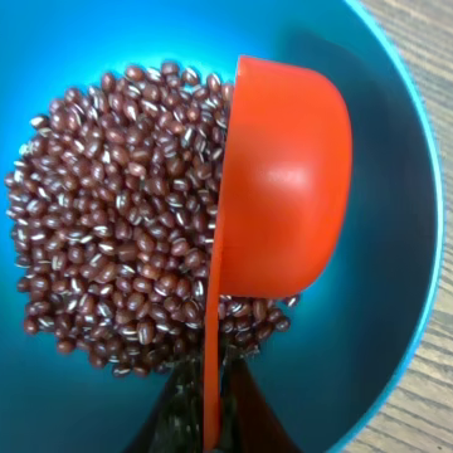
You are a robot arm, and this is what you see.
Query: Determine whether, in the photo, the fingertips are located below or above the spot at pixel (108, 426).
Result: Above.
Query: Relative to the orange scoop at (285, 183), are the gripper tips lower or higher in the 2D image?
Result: Lower.
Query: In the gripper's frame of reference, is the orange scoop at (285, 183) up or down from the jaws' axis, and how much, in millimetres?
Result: 39 mm up.
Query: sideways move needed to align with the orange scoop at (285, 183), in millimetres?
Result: 16 mm right.
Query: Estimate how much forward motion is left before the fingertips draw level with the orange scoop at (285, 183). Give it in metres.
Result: 0.024 m.
